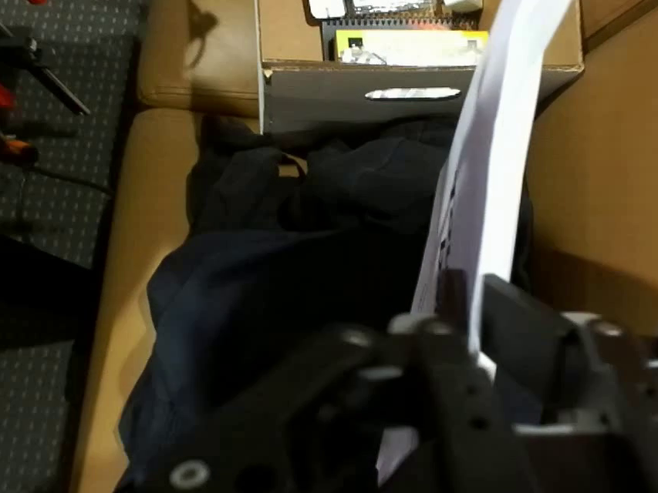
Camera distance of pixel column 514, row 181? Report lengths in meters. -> Estimated at 0.17 m.
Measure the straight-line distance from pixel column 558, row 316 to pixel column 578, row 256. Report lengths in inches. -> That's roughly 17 in.
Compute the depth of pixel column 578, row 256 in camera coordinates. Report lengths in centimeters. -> It's about 53 cm away.
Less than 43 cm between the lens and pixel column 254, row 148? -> No.
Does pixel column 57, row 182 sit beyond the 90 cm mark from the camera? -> Yes.
